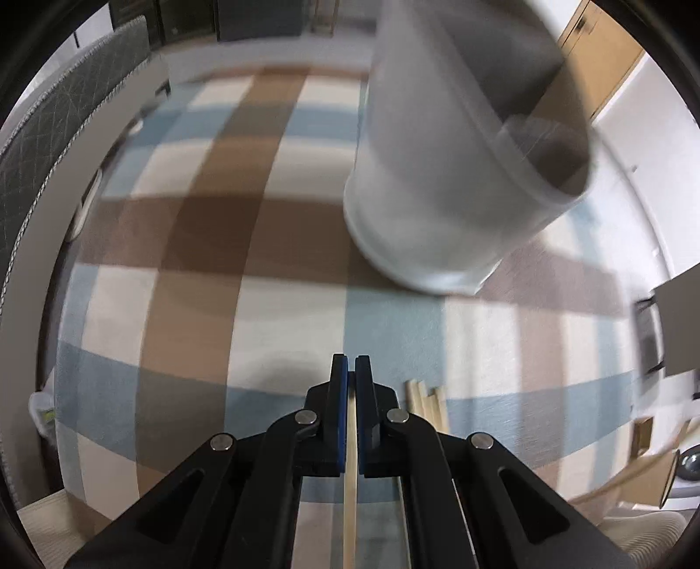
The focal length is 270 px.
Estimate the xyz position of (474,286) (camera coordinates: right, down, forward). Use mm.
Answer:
(79, -8, 158)

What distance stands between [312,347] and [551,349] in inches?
7.52

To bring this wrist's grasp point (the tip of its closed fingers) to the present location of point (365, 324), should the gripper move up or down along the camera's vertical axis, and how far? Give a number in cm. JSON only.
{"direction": "up", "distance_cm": 1.9}

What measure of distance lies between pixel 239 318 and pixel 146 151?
8.22 inches

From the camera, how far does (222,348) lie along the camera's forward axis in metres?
0.142

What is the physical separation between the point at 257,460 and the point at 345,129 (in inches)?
9.89

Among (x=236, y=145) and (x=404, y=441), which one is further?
(x=236, y=145)

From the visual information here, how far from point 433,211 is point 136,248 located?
0.197 m

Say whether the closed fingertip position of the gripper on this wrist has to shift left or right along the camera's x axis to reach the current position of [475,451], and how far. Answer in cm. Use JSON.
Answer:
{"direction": "right", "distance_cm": 3.5}

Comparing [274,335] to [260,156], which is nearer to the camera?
[274,335]

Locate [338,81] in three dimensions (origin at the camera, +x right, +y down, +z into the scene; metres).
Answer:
(-0.012, -0.259, 0.244)

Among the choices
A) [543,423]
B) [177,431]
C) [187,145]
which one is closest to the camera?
[177,431]

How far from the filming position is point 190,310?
14.5 cm

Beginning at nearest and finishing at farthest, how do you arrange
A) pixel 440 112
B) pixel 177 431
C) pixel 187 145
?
pixel 440 112, pixel 177 431, pixel 187 145

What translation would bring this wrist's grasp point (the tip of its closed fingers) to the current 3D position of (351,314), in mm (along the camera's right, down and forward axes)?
(2, -25, 29)

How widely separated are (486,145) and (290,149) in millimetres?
177

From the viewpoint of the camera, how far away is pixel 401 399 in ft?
0.486

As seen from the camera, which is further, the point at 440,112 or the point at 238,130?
the point at 238,130

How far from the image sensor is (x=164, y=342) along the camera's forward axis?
137mm

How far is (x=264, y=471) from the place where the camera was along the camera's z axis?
57mm

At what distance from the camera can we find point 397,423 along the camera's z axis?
2.96 inches

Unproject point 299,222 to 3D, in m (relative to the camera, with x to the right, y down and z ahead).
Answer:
(-0.033, -0.051, 0.174)

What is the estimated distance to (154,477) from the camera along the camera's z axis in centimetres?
10.8

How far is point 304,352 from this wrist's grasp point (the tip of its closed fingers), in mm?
31

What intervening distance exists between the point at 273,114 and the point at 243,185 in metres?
0.098

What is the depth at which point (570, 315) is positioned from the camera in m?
0.189

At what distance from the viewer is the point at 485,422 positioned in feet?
0.491
